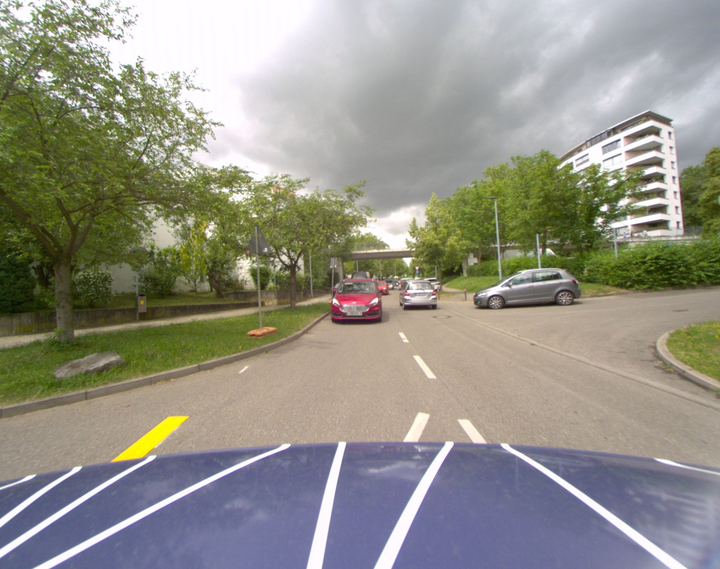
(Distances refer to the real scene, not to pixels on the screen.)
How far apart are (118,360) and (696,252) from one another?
22598mm

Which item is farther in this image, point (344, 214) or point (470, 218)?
point (470, 218)

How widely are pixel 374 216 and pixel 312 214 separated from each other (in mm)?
2858

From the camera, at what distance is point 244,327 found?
11323mm

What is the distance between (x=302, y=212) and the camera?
511 inches

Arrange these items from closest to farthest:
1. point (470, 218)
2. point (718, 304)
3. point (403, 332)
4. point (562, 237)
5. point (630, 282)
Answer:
point (403, 332) → point (718, 304) → point (630, 282) → point (562, 237) → point (470, 218)

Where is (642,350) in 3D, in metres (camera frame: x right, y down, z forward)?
(5.77, 1.36, 6.88)

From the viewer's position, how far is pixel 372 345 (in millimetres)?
8482

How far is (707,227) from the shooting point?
16.8 meters

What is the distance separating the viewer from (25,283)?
10.3 meters

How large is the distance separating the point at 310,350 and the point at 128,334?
660 cm

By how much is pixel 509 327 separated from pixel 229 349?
28.1 ft

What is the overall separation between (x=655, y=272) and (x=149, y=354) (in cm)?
1976

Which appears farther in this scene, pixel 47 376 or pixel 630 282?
pixel 630 282

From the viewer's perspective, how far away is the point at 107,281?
41.8 feet

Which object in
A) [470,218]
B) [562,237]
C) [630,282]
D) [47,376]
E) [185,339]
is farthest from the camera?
[470,218]

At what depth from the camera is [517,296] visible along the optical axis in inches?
544

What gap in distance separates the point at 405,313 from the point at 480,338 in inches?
253

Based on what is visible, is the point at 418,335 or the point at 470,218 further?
the point at 470,218

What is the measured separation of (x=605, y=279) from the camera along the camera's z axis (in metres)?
16.1

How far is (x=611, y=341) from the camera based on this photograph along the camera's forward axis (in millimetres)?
7801

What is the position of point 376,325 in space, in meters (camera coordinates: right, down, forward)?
(0.58, 1.56, 12.01)

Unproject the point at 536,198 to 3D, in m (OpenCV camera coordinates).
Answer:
(9.55, -4.70, 17.89)
